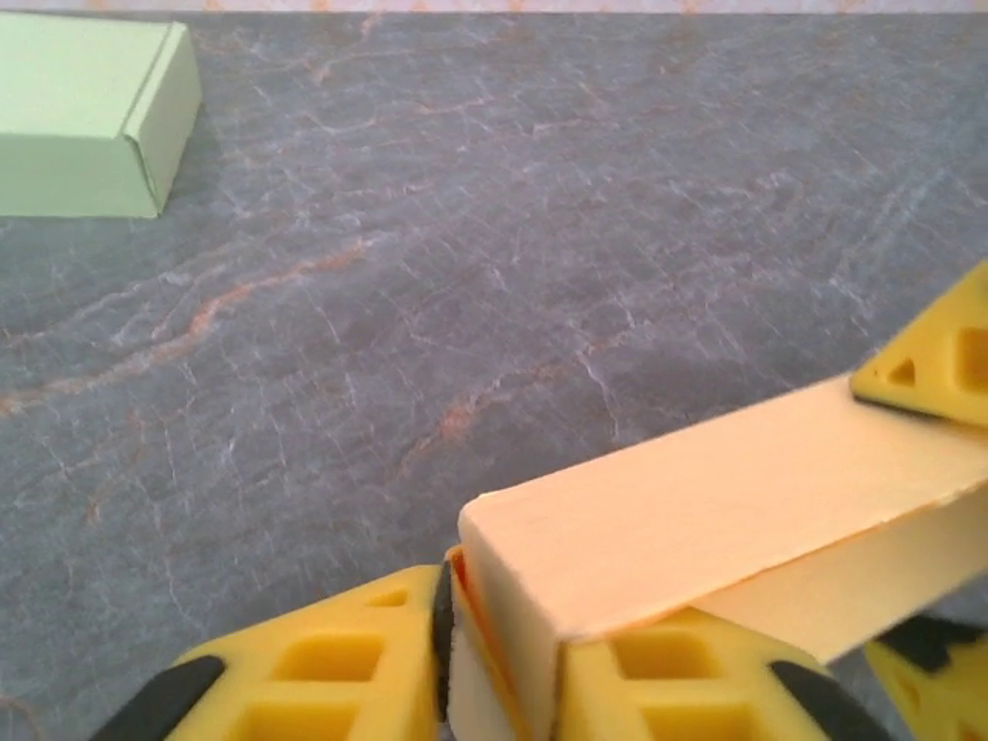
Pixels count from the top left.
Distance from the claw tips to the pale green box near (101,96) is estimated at 28.6 cm.
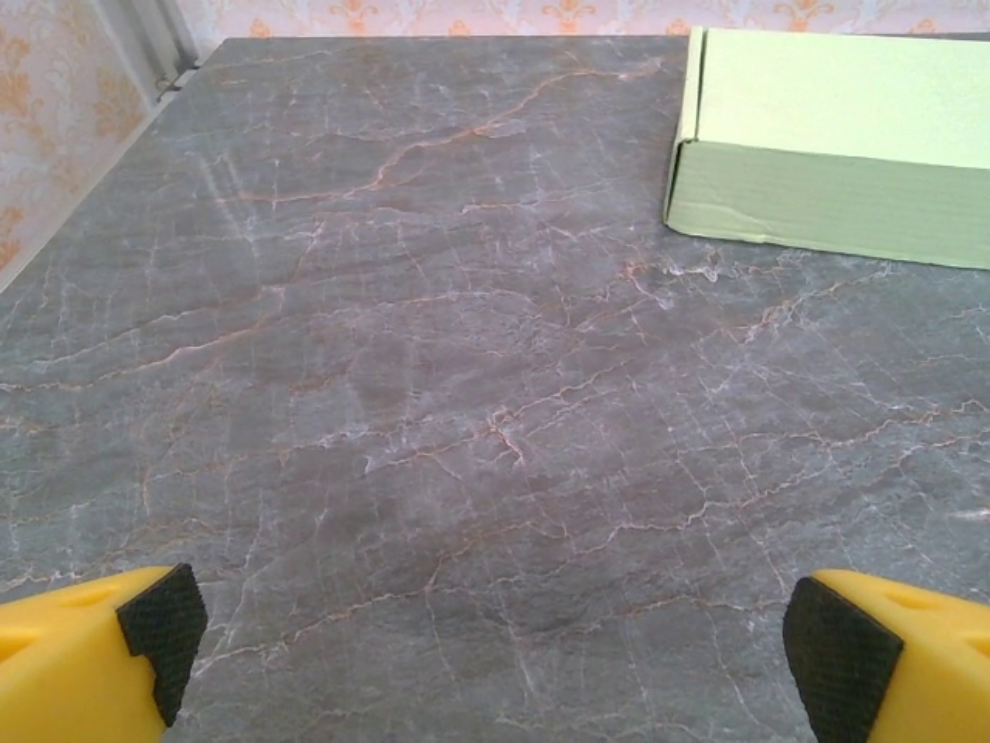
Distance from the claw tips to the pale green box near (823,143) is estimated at 21.2 cm.
